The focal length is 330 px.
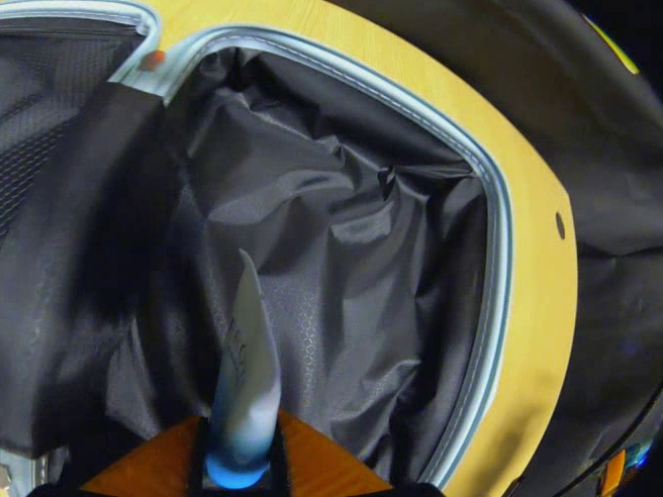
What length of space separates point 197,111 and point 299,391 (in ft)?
0.606

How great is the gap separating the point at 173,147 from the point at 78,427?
145 mm

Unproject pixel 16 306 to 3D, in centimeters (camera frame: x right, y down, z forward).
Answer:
(-8.4, 1.6, 5.4)

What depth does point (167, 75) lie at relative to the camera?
0.325 feet

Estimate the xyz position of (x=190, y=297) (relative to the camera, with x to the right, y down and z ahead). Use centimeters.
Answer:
(-6.6, 2.6, 13.9)

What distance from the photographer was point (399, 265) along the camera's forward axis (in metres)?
0.218

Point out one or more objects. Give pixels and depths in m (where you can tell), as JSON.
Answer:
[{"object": "white-and-blue squeeze tube", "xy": [246, 375]}, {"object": "open pale-blue suitcase", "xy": [489, 218], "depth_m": 0.200}]

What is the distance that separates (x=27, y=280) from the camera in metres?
0.058

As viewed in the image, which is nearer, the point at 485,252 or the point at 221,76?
the point at 221,76

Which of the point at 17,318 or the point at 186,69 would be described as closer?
the point at 17,318

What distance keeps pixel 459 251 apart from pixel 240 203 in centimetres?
14.6

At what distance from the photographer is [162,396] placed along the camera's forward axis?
120 millimetres

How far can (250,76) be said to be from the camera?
0.511 feet

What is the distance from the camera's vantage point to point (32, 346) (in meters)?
0.056

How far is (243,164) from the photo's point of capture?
17.0cm

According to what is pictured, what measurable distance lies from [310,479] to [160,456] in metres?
0.053

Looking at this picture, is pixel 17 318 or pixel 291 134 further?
pixel 291 134

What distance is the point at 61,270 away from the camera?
6.7 cm
